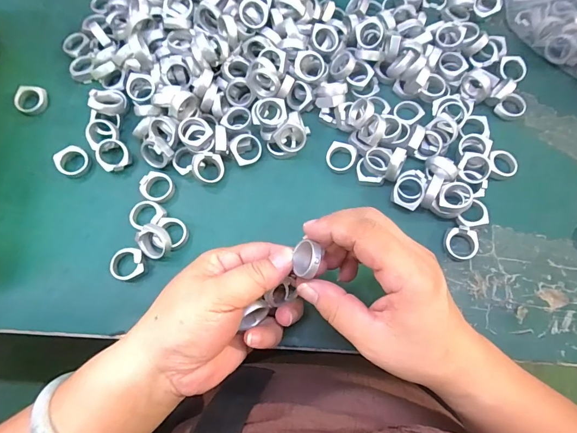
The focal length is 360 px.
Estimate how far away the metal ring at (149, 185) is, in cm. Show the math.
Edge pixels: (139, 187), (175, 187)
Actual size: about 3.0 cm
Size in pixels = 175 - 139 = 36 px
Depth = focal length * actual size / size in pixels = 360 * 3.0 / 36 = 30.0 cm
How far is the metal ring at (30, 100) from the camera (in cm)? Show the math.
Edge pixels: (13, 100), (48, 100)
Actual size: about 3.2 cm
Size in pixels = 48 - 13 = 35 px
Depth = focal length * actual size / size in pixels = 360 * 3.2 / 35 = 32.9 cm
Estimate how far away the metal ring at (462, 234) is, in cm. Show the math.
Edge pixels: (443, 243), (479, 243)
Actual size: about 2.8 cm
Size in pixels = 479 - 443 = 36 px
Depth = focal length * actual size / size in pixels = 360 * 2.8 / 36 = 28.0 cm
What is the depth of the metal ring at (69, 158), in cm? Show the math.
Edge pixels: (53, 161), (90, 161)
Actual size: about 3.2 cm
Size in pixels = 90 - 53 = 37 px
Depth = focal length * actual size / size in pixels = 360 * 3.2 / 37 = 31.1 cm
